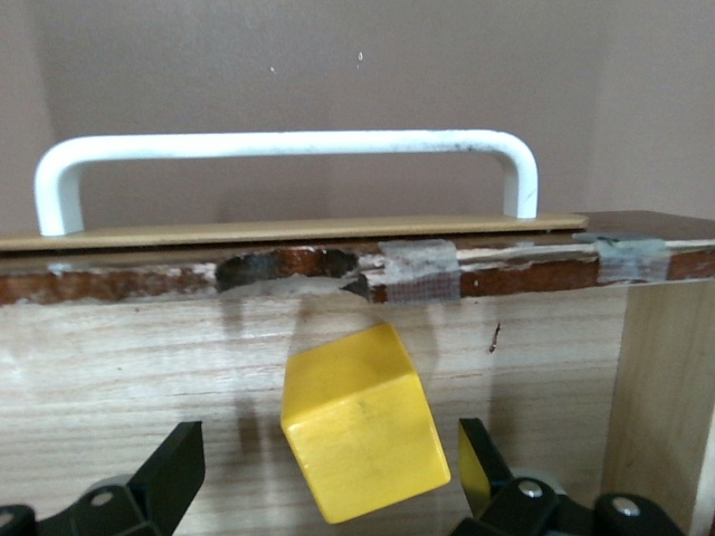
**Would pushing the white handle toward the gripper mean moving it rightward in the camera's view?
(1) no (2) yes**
(2) yes

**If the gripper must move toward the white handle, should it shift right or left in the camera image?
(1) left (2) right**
(1) left

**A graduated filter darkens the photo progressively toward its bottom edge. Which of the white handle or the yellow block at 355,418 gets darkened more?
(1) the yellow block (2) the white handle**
(1) the yellow block

